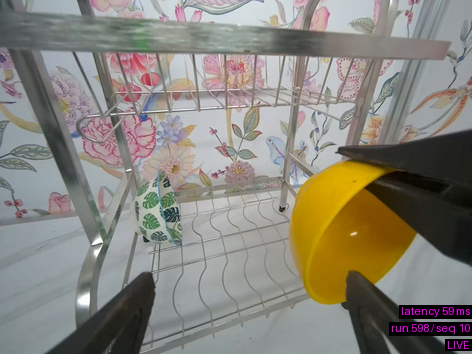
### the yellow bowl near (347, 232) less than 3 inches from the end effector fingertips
no

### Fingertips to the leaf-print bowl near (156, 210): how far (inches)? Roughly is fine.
The distance from the fingertips to the leaf-print bowl near (156, 210) is 9 inches.

